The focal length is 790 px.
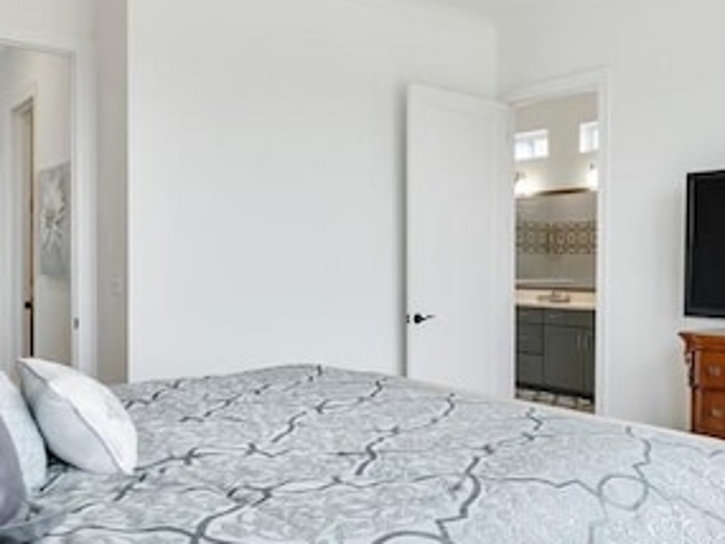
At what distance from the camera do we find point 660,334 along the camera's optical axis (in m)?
4.00

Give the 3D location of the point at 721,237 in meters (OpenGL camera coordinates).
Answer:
(1.67, 0.16, -3.45)

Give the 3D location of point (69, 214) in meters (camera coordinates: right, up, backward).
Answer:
(-1.37, 0.28, -4.27)

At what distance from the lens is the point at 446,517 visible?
1238mm

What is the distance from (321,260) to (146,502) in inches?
115

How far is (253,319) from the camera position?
408 cm

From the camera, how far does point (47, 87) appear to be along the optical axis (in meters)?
5.19

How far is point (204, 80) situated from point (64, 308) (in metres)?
1.61

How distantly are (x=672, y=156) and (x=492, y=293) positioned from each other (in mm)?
1426

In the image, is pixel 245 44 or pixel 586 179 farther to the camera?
pixel 586 179

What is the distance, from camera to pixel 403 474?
4.91 ft

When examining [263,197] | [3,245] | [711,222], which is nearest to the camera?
[711,222]

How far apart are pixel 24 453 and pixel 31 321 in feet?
14.9

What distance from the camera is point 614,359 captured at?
4246 mm

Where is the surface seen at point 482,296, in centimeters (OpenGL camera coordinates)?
(74, -15, -478)

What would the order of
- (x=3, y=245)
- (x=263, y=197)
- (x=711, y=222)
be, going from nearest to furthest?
(x=711, y=222)
(x=263, y=197)
(x=3, y=245)

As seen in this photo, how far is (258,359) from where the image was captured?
162 inches

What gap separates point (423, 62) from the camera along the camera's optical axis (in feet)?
15.5

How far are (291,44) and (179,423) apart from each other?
2645mm

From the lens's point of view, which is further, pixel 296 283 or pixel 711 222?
pixel 296 283

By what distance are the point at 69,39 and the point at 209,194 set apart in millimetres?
980

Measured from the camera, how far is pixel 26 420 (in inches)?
62.3

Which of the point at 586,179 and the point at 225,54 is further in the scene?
the point at 586,179
